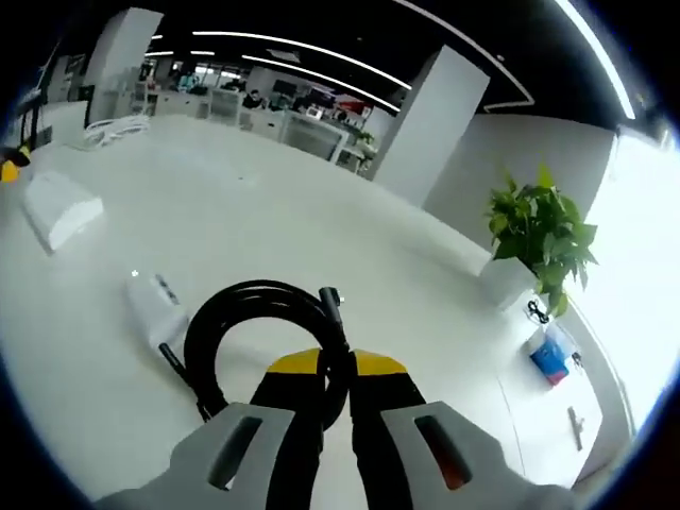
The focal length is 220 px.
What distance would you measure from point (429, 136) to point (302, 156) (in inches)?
92.85

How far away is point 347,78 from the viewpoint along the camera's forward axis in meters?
3.94

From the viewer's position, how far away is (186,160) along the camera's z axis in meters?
0.41

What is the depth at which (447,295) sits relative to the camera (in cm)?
43.8

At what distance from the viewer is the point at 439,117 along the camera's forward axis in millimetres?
2296

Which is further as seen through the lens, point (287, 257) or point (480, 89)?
point (480, 89)

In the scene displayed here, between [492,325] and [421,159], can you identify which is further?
[421,159]

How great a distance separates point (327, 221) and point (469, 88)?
10.407 ft

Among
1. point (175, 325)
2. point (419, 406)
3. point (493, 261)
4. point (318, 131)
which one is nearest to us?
point (419, 406)

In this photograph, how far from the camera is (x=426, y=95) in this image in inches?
84.75

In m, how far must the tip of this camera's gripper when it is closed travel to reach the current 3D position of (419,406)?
0.07

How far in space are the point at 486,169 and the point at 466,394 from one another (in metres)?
2.99

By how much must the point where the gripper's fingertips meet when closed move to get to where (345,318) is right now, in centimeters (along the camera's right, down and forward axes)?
(-0.3, 1.7, 12.2)

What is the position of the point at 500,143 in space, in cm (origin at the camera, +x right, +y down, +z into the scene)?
(208.4, -141.7, 206.5)

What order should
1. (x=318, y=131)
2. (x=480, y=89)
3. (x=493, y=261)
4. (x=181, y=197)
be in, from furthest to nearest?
(x=480, y=89) → (x=318, y=131) → (x=493, y=261) → (x=181, y=197)

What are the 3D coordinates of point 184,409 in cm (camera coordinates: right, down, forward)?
(-10.1, 10.2, 9.5)

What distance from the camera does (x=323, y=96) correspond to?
13.849ft

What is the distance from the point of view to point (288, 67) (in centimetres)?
375.7

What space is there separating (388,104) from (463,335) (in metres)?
5.45

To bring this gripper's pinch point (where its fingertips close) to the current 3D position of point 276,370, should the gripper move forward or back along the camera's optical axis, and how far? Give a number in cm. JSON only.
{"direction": "back", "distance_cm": 4.1}

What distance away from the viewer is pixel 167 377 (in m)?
0.10

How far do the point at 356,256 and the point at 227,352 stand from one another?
278 mm

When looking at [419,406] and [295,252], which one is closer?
[419,406]

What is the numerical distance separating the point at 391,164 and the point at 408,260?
99.36 inches

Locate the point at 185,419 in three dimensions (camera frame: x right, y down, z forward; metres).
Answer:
(-0.098, 0.106, 0.090)

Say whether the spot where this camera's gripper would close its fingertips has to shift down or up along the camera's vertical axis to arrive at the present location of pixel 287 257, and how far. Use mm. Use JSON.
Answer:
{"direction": "up", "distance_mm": 51}

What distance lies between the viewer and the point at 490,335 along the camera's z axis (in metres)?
0.38
